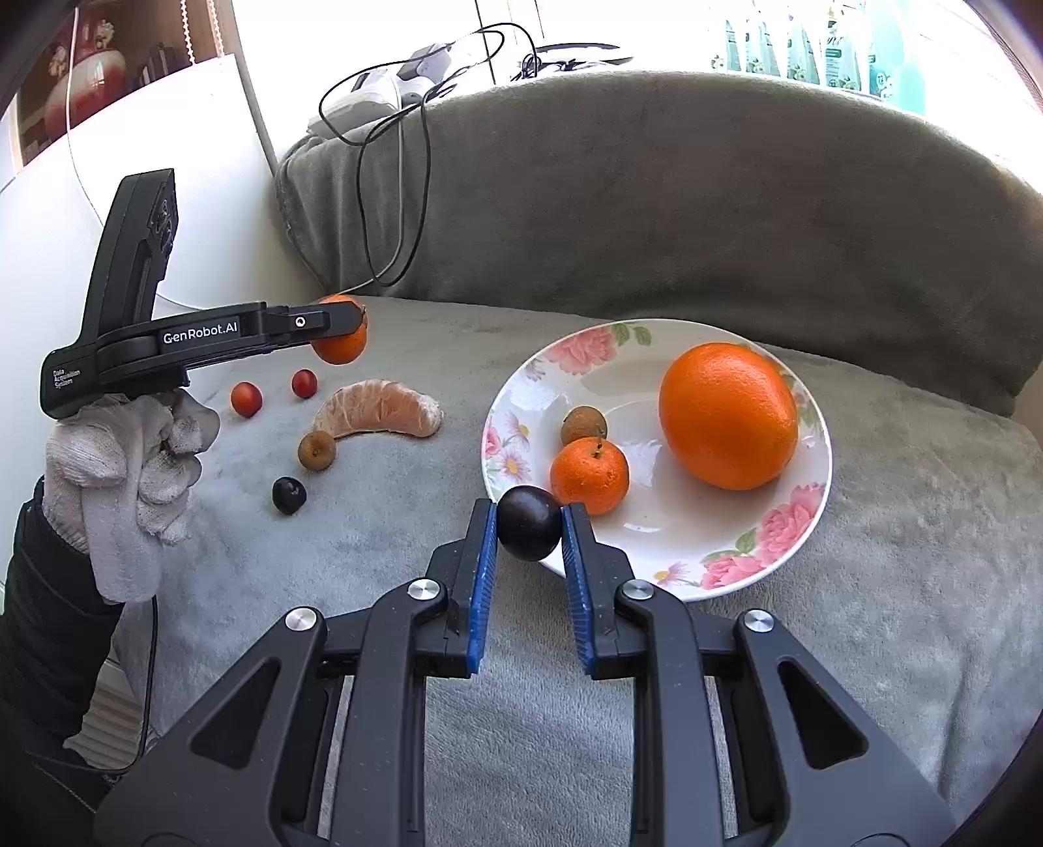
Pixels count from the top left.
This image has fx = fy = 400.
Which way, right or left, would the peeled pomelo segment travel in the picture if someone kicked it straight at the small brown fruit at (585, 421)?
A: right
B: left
A
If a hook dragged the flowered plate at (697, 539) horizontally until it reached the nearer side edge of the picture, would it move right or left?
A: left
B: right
B
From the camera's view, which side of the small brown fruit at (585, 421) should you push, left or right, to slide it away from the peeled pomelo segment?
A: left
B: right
A
